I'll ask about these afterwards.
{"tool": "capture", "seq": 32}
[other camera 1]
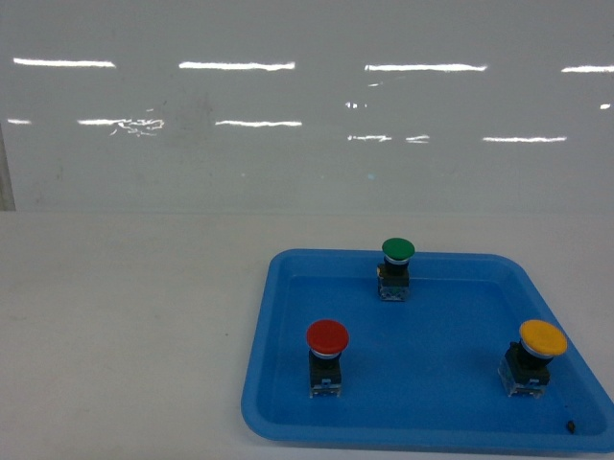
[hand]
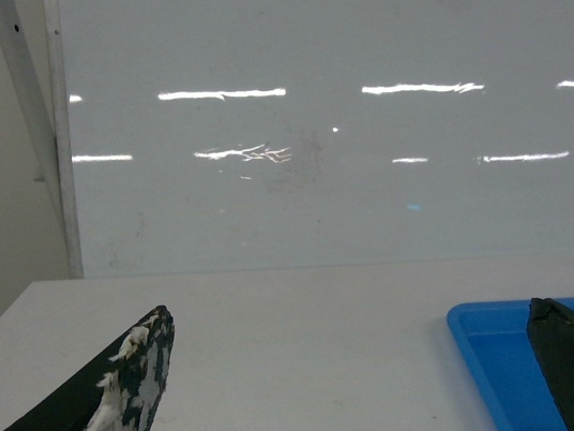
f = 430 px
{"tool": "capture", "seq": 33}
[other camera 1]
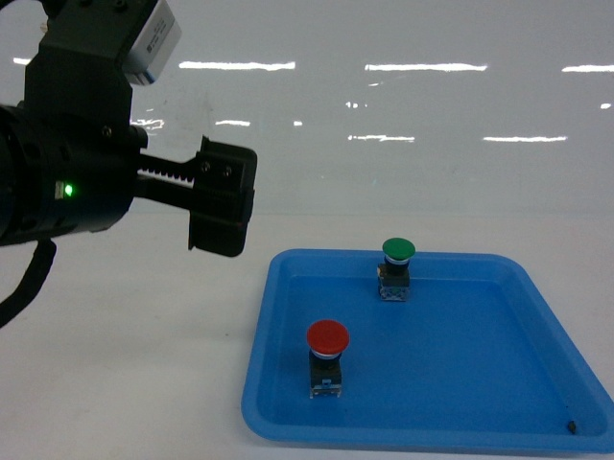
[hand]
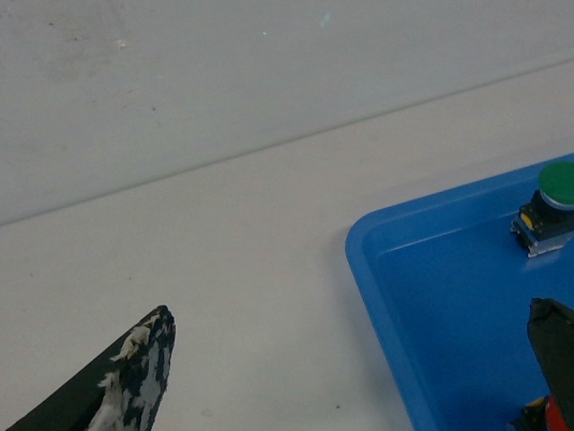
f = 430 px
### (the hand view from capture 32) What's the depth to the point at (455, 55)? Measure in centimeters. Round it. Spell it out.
sixty-one centimetres

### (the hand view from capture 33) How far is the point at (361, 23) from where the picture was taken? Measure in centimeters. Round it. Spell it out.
forty-three centimetres

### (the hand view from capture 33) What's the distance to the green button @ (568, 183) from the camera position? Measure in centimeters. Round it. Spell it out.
twenty-eight centimetres

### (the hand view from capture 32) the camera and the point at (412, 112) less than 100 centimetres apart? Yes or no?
yes

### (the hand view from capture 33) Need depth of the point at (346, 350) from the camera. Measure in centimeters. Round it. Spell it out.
thirty-two centimetres

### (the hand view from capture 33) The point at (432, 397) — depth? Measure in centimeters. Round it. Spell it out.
twenty-eight centimetres

